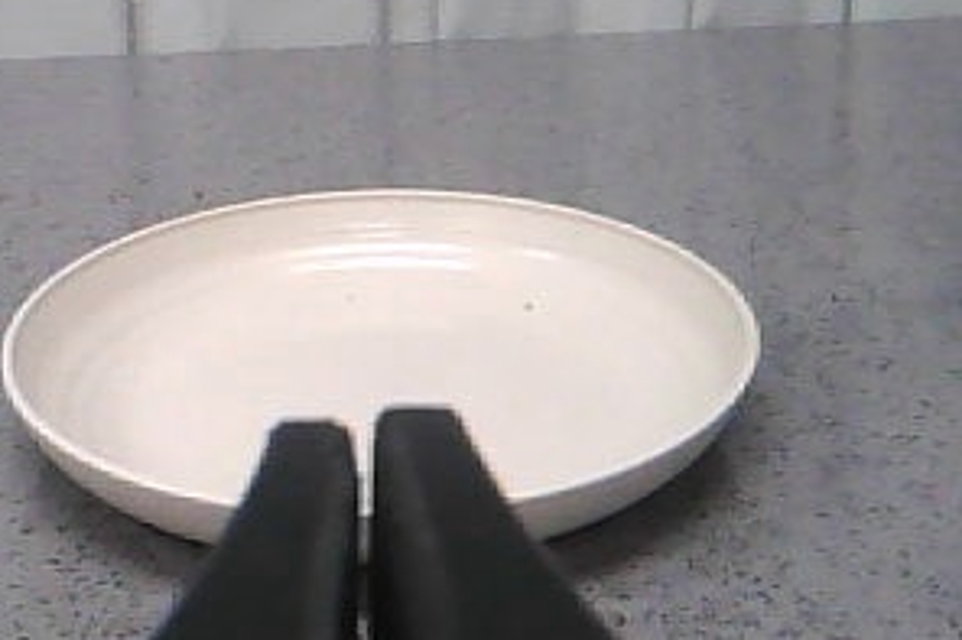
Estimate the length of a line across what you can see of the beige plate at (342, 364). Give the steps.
Real span ≈ 19.0 cm
Edges: (4, 368), (755, 360)
Apparent span = √((755 - 4)² + (368 - 360)²) = 751 px
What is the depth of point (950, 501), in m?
0.39
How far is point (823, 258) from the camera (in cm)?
53.3
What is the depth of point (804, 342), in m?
0.47
